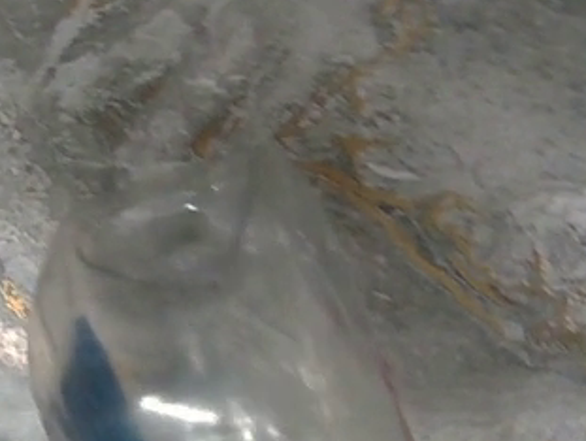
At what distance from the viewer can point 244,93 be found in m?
0.133

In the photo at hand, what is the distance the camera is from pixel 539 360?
0.167 metres

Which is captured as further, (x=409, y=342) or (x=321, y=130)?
(x=409, y=342)

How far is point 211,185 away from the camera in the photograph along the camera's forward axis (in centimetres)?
13.6

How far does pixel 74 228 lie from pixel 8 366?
33 mm

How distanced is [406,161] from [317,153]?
1.7 centimetres

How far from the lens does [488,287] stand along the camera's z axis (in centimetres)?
15.8

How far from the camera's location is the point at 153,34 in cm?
12.6

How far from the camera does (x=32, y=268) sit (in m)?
0.136

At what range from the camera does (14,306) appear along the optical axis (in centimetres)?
13.8

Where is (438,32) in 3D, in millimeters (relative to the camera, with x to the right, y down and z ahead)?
(25, -33, 136)

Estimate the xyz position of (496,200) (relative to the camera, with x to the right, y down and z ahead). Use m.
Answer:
(0.039, -0.004, 0.151)

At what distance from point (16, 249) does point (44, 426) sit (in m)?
0.039

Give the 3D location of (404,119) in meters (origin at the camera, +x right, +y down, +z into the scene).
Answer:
(0.020, -0.018, 0.141)

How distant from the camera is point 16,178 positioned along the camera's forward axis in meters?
0.129

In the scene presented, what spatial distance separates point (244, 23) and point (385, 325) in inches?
2.67

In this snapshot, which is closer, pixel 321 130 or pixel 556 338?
pixel 321 130

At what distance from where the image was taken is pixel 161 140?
0.133 metres

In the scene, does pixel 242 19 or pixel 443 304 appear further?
pixel 443 304

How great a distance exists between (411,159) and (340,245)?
0.021m

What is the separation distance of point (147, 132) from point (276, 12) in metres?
0.030
